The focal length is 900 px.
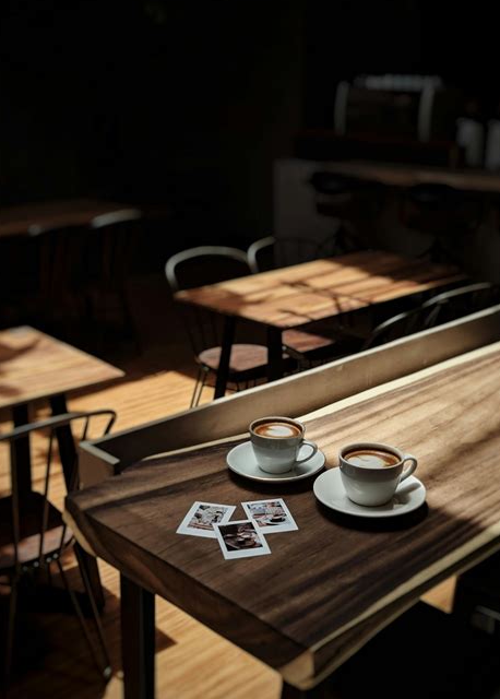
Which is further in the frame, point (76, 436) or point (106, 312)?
point (106, 312)

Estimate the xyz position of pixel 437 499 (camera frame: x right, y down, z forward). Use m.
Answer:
(0.36, 0.29, 1.72)

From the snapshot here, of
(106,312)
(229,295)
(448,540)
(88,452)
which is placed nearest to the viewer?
(448,540)

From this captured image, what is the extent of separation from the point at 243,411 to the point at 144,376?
3.12m

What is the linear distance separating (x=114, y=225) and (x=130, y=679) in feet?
12.6

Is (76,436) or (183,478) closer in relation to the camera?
(183,478)

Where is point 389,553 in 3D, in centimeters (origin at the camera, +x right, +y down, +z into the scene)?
(24, 35, 154)

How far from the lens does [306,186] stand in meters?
7.26

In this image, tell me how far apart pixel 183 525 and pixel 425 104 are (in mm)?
5881

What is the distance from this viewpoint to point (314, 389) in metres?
2.23

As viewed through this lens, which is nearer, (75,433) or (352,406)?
(352,406)

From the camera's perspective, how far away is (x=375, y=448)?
175 centimetres

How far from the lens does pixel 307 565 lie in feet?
4.96

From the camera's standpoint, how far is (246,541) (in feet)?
5.20

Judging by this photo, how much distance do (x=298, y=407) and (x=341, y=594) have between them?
81 cm

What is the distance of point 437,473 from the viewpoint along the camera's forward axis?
1836mm

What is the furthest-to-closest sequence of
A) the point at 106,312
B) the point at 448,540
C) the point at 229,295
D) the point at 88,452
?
the point at 106,312
the point at 229,295
the point at 88,452
the point at 448,540

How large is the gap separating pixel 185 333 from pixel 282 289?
205 centimetres

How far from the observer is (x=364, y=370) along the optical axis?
2.35 metres

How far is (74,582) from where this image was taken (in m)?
3.03

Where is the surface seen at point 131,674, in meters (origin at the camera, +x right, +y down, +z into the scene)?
(-0.25, 0.67, 1.86)

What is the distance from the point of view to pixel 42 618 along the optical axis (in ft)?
9.38

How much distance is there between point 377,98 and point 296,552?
6.24 meters
